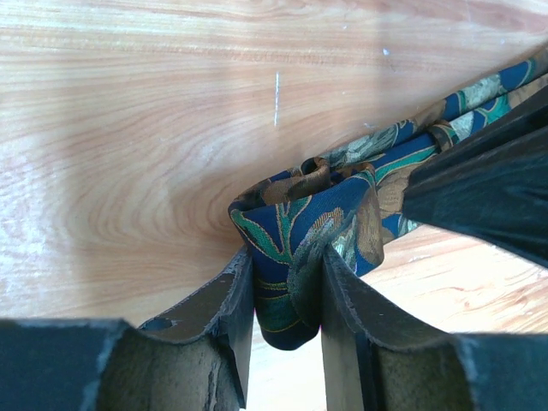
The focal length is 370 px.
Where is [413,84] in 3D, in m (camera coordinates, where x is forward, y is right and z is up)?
(0.205, 0.079, 0.068)

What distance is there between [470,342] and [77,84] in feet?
0.473

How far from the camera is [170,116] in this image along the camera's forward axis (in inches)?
5.86

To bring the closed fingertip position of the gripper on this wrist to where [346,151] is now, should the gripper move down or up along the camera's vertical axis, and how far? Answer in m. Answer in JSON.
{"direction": "up", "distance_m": 0.045}

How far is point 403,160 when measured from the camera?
183 millimetres

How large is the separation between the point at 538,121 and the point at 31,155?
16.7cm

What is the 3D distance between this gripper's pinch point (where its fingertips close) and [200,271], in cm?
4.1

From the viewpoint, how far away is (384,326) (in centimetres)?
7.1

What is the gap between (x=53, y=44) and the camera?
0.423 feet

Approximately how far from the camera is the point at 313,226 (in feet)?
0.394

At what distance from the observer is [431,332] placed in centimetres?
6.6

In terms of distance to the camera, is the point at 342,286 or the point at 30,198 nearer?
the point at 342,286

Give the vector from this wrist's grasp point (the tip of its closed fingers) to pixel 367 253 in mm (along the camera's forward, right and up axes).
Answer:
(2, 32, -1)

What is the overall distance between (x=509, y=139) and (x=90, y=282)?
15.7 cm

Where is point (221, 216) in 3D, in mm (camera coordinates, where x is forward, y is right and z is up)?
(163, -23, -5)

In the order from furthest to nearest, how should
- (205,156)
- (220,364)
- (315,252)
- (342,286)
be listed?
(205,156) → (315,252) → (342,286) → (220,364)

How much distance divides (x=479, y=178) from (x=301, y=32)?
0.105 m

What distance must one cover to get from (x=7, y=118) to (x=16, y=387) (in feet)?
0.404

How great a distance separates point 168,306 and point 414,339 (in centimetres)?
11.8

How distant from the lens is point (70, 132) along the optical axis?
0.441ft

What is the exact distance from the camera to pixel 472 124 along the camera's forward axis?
0.200 metres

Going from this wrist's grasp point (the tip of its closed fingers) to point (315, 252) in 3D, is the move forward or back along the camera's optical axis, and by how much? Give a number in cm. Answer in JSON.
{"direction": "back", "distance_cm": 2.7}

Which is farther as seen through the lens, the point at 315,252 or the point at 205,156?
the point at 205,156

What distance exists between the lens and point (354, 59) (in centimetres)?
18.5

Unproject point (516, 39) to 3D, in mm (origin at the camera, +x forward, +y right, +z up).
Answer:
(242, 165, 113)

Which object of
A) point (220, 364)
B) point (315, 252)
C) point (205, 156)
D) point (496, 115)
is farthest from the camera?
point (496, 115)

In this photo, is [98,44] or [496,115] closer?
[98,44]
